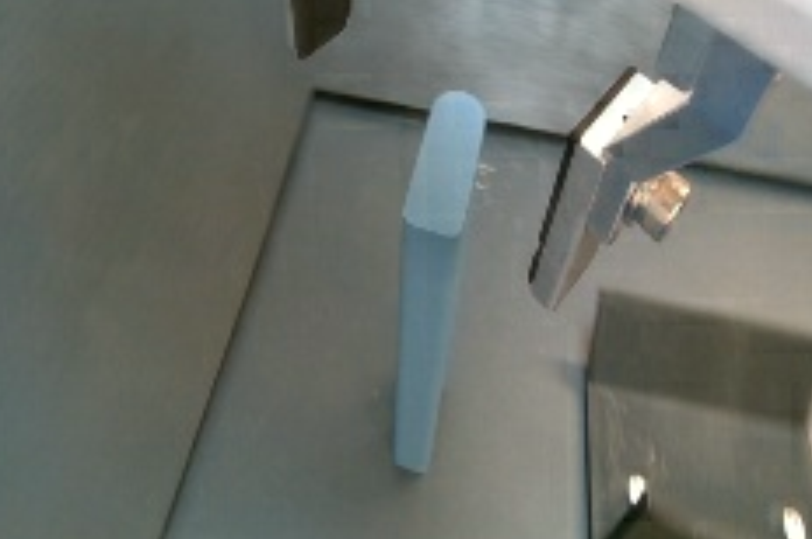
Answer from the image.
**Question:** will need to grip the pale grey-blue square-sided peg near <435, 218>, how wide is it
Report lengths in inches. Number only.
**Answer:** 0.7

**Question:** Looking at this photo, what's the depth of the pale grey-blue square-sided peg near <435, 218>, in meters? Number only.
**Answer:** 0.176

